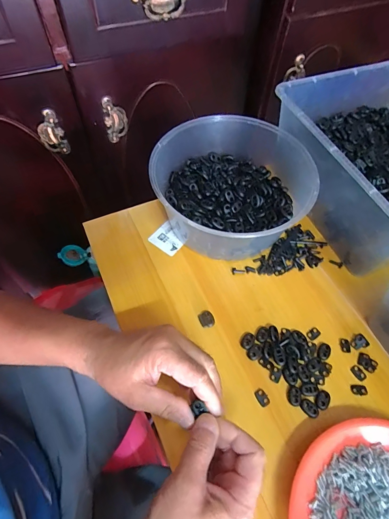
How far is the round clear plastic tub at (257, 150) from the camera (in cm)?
48.2
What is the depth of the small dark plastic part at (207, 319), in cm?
41.9
